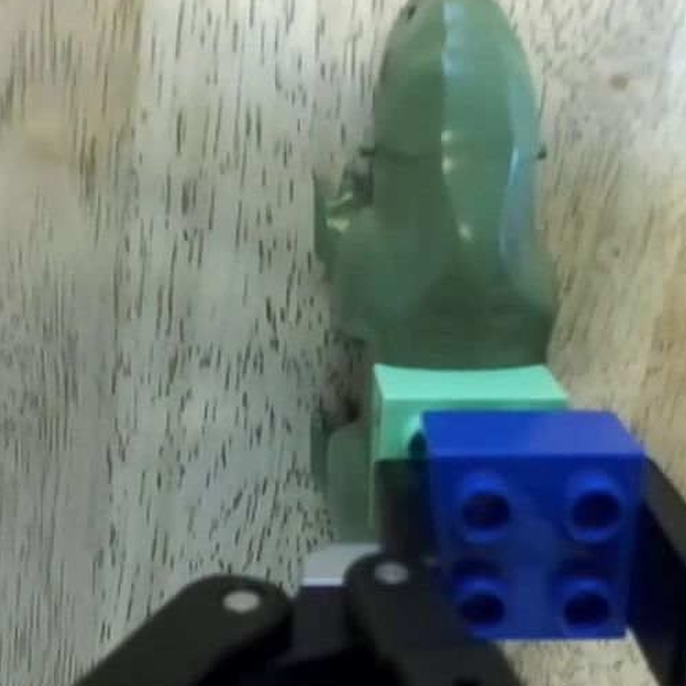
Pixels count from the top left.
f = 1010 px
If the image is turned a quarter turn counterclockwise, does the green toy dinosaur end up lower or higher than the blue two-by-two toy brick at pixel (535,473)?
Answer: lower
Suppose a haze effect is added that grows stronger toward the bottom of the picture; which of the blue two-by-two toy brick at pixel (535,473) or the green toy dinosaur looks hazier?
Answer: the blue two-by-two toy brick
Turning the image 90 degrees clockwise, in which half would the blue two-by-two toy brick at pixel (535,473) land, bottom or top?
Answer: bottom
